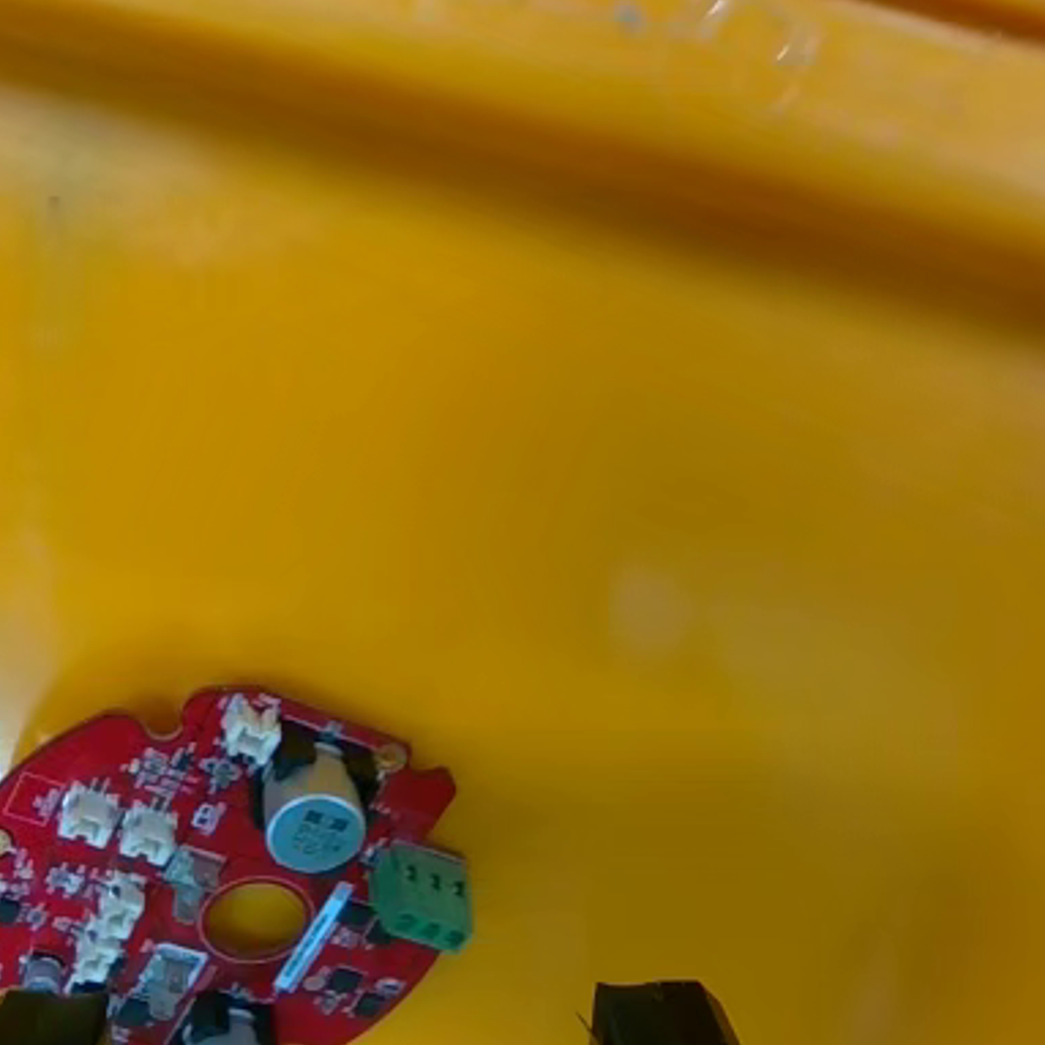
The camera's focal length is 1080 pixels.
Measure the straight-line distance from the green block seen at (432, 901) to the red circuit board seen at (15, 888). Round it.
It comes to 3 inches.
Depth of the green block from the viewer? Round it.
Approximately 7 inches.
